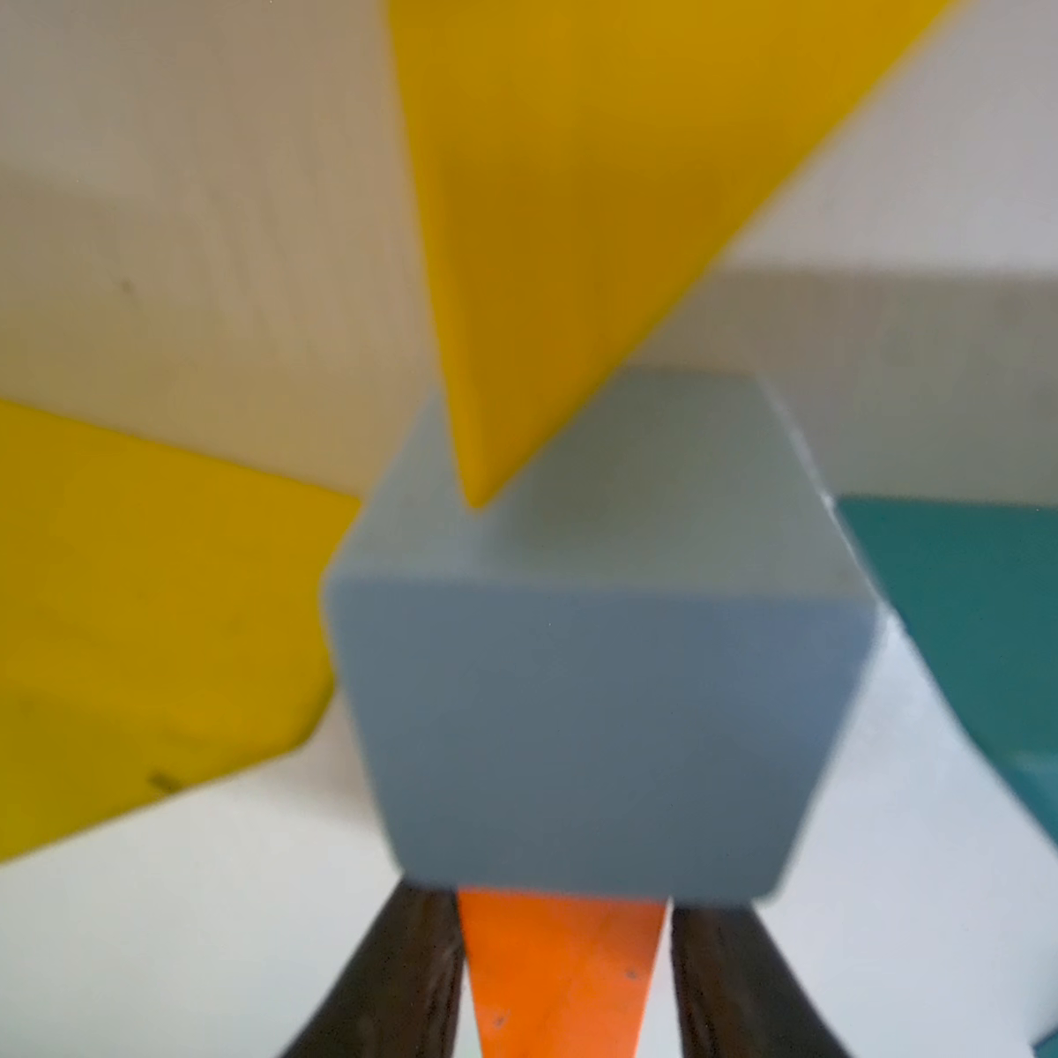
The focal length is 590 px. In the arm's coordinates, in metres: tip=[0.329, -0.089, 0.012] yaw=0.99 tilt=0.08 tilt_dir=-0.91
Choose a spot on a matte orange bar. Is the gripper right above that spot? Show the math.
Matte orange bar: at (563, 970)
Going straight down, the gripper lands at: (569, 860)
Offset right in the picture ≈ -0.001 m
Offset up in the picture ≈ -0.004 m
Picture right, in the arm's axes = (cos(yaw), sin(yaw)) = (cos(0.99), sin(0.99)) = (0.549, 0.836)
Picture up, in the arm's axes = (-sin(yaw), cos(yaw)) = (-0.836, 0.549)
Move = offset right × picture right + offset up × picture up = -0.001 × (0.549, 0.836) + (-0.004) × (-0.836, 0.549) = (0.003, -0.003) m
Target = tip + move = (0.329, -0.089) + (0.003, -0.003) = (0.332, -0.092) m
Distance to move = √(0.003² + (-0.003)²) = 0.004 m
Lined up (within 0.02 m)? 0.004 < 0.02, so yes
